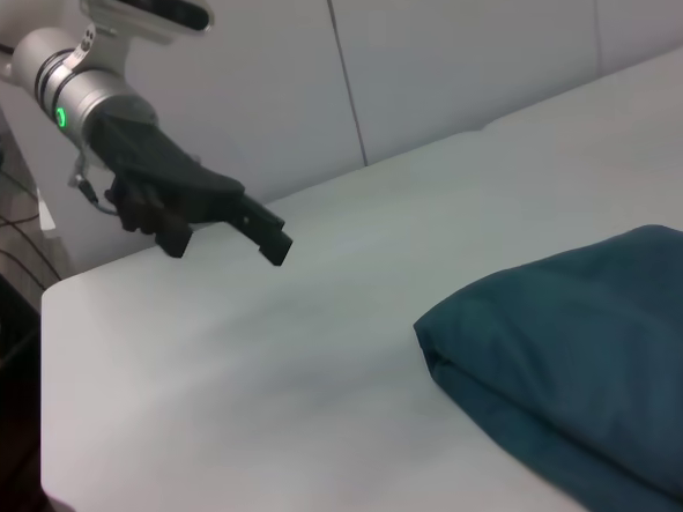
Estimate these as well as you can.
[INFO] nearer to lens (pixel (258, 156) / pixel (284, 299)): pixel (284, 299)
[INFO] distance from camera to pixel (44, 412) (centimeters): 59.0
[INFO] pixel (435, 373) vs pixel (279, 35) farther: pixel (279, 35)
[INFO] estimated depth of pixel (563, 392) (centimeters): 45.0
